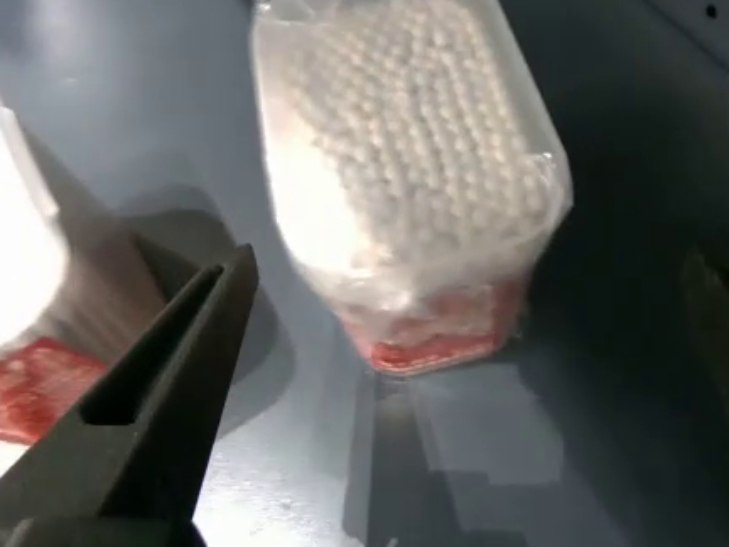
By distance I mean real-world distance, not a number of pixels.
| pixel (677, 331)–pixel (508, 93) distance | 11 centimetres |
| pixel (508, 93) distance from viewpoint | 12 centimetres |
| pixel (449, 262) camera range | 11 centimetres |
| far object pixel (9, 260) vs pixel (677, 331) | Pixel (677, 331) |
| pixel (361, 375) z-depth | 18 centimetres |
| point-to-point distance pixel (9, 260)–pixel (449, 262) | 10 centimetres |
| pixel (353, 539) depth (from camera) | 16 centimetres |
